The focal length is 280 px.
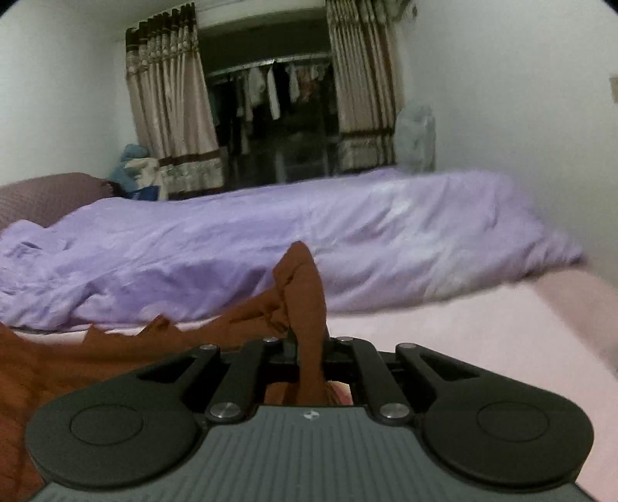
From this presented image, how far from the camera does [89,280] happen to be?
490 millimetres

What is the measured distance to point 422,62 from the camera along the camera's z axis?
5.628 ft

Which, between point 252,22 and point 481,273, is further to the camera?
point 252,22

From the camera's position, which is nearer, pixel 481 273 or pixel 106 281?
pixel 481 273

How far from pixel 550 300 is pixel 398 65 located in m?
2.586

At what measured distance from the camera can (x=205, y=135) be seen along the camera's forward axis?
2105 mm

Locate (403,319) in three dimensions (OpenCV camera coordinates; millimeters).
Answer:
(120, 82, 358)

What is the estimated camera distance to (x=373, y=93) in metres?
2.219

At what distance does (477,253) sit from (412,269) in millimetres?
122

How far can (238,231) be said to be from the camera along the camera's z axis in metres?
0.590

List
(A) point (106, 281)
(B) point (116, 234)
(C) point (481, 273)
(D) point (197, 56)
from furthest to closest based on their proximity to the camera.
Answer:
(D) point (197, 56), (B) point (116, 234), (A) point (106, 281), (C) point (481, 273)

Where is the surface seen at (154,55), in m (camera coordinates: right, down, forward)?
(-1.375, -1.766, 1.738)

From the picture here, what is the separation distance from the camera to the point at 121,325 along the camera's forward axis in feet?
1.414

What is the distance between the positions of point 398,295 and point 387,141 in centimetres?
228.2

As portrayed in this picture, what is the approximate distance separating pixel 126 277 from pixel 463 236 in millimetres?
655

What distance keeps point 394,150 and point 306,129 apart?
37.00 inches

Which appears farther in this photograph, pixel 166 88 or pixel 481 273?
pixel 166 88

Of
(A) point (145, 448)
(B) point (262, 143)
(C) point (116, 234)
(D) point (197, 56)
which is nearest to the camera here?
(A) point (145, 448)

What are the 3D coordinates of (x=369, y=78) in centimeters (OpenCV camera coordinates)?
(51.3, -160.8, 217.0)

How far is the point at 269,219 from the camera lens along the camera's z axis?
2.015 ft

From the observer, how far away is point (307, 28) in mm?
2092

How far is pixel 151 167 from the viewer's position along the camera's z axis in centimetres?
206.1

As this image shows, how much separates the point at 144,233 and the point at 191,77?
75.70 inches
